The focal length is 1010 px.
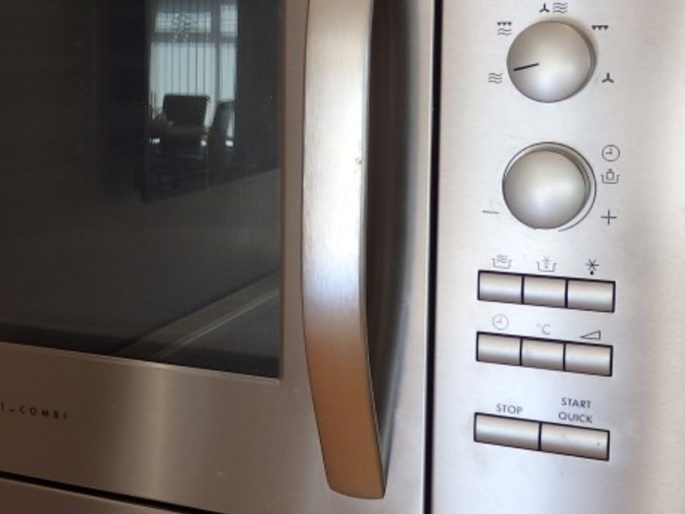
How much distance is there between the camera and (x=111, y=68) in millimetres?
602

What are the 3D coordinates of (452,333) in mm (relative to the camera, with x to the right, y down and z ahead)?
(56, 39, 554)

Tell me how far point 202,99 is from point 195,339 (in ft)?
0.48

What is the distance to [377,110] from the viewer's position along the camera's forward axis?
54 centimetres

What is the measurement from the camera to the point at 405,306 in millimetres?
555

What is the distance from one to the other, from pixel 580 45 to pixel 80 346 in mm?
352

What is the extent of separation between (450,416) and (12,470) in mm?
302

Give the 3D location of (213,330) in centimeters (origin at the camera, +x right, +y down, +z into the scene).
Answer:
(-8, 4, 61)

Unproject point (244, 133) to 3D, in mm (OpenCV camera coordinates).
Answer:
(-55, -70, 571)

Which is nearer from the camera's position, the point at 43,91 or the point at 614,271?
the point at 614,271

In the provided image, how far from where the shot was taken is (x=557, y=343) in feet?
1.77

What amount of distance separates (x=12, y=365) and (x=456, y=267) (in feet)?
0.99

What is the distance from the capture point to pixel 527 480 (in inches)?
22.0

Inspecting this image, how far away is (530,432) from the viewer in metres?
0.55

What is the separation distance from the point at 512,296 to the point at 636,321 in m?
0.06

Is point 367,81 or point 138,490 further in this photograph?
point 138,490

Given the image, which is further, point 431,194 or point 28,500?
point 28,500

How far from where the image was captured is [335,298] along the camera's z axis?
51 cm

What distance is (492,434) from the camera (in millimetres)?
555

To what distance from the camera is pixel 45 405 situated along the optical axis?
2.13 ft

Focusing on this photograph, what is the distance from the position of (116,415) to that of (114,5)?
253 millimetres
